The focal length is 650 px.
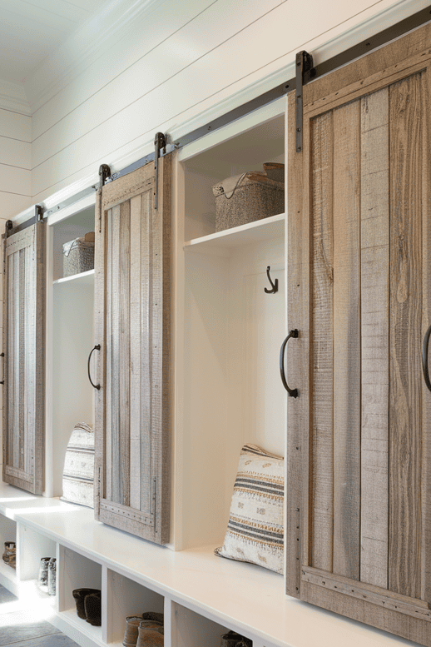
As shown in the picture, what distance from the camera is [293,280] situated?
1.94m

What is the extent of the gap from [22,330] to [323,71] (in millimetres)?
2550

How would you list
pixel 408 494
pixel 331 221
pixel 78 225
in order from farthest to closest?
pixel 78 225
pixel 331 221
pixel 408 494

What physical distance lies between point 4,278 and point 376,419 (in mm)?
3137

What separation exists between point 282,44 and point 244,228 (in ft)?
2.22

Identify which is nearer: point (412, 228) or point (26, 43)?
point (412, 228)

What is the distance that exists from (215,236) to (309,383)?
812 mm

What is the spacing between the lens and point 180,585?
1991 millimetres

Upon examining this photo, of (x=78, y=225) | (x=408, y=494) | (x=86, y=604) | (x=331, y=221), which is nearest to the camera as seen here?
(x=408, y=494)

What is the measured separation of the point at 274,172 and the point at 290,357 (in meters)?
0.79

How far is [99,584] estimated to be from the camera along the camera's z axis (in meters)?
2.80

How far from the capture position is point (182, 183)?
2634mm

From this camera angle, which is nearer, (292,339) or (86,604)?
(292,339)

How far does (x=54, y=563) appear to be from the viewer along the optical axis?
9.58 ft

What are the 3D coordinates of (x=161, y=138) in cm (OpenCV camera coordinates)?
(-22, -73, 267)

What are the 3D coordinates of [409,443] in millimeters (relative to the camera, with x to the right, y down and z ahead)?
(477, 294, 1557)

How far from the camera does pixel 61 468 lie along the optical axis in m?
3.59

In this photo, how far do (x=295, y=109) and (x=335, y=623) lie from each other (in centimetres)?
148

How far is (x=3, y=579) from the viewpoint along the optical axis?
10.6ft

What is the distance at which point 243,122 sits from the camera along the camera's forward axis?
232 centimetres

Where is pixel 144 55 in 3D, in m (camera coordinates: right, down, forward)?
(-0.34, -1.27, 3.23)

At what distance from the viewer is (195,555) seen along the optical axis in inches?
93.1

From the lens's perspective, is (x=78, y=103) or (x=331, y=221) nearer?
(x=331, y=221)
